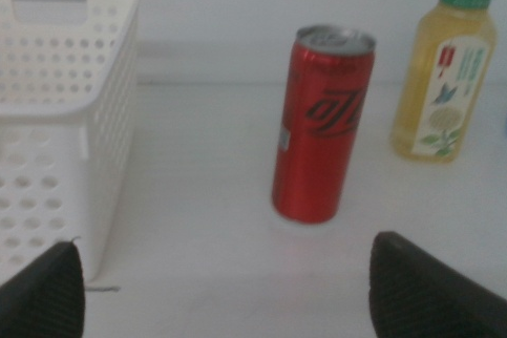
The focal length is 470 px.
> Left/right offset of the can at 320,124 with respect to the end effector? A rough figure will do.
3 inches right
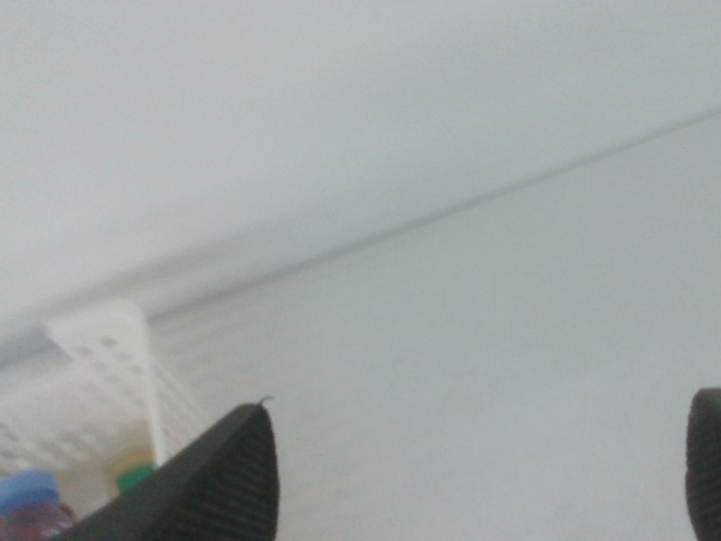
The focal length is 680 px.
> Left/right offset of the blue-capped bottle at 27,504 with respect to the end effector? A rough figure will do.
10 inches left
